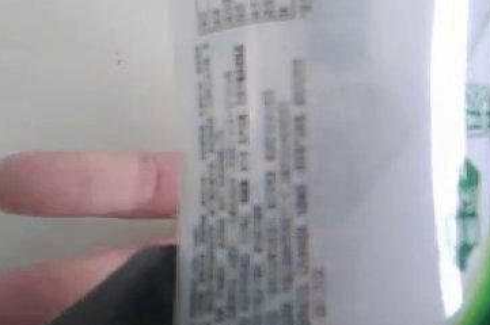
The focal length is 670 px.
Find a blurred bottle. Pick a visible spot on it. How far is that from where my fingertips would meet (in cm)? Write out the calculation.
Where the fingertips would meet: at (352, 298), depth ≈ 12.0 cm
Blurred bottle: at (321, 165), depth ≈ 10.3 cm
Forward = object depth - fingertip depth = 10.3 - 12.0 = -1.7 cm
Right of the fingertips ≈ -0.5 cm
Down from the fingertips ≈ -2.5 cm
Straight-line distance = √(forward² + right² + down²) = √((-1.7)² + (-0.5)² + (-2.5)²) = 3.1 cm
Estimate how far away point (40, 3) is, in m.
0.263
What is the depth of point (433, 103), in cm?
10.7
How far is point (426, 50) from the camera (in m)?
0.108
